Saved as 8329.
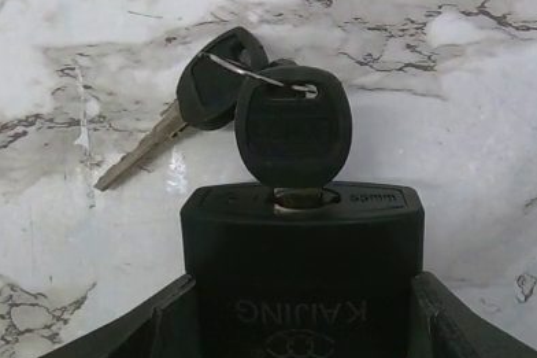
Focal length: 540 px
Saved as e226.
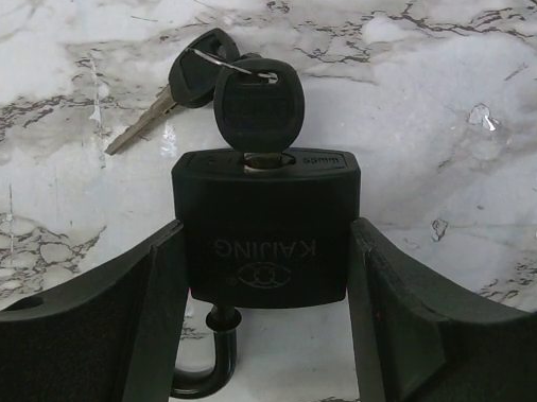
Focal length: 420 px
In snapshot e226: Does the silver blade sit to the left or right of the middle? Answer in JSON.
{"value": "left"}
